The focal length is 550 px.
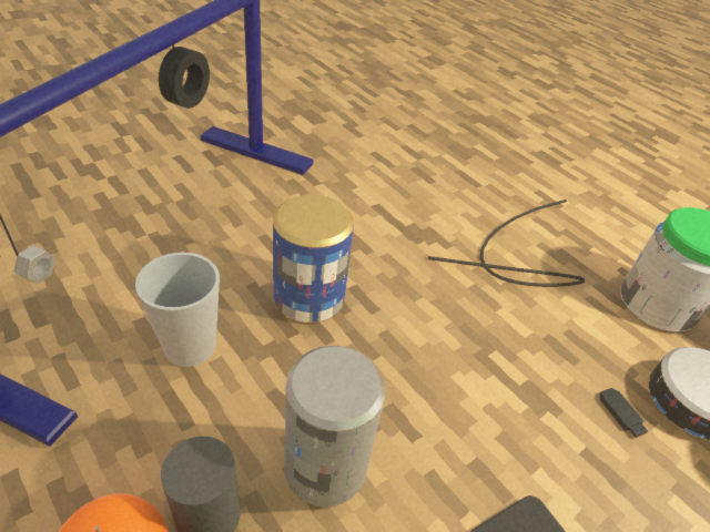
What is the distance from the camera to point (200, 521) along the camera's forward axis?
362mm

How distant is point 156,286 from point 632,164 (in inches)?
28.13

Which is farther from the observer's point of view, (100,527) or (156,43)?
(156,43)

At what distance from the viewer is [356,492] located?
42.8 cm

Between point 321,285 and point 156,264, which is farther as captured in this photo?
point 321,285

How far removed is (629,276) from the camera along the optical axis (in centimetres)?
60.6

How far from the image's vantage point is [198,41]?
39.57 inches

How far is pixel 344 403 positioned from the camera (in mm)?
351

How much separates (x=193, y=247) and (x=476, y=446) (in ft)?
1.191

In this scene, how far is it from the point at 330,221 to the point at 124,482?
0.269 m

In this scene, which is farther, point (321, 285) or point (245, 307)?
point (245, 307)

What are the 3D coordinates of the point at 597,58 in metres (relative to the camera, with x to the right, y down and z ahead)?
(0.497, -0.426, 1.132)

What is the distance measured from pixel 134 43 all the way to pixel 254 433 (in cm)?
34.9

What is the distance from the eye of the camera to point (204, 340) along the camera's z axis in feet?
1.592

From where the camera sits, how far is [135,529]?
34.3cm

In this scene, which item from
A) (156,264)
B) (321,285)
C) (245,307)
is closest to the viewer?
(156,264)

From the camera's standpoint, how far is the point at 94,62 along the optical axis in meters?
0.444

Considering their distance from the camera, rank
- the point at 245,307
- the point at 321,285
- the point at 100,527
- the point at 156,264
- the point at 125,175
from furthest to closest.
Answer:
the point at 125,175, the point at 245,307, the point at 321,285, the point at 156,264, the point at 100,527

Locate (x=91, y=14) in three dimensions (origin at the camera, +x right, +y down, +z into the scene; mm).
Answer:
(-498, -475, 1044)

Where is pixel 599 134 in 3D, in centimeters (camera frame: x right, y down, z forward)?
(39.7, -21.4, 89.7)

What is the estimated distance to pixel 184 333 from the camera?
46.1 cm

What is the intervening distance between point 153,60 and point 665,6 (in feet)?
4.233

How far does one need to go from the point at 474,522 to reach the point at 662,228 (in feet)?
1.142
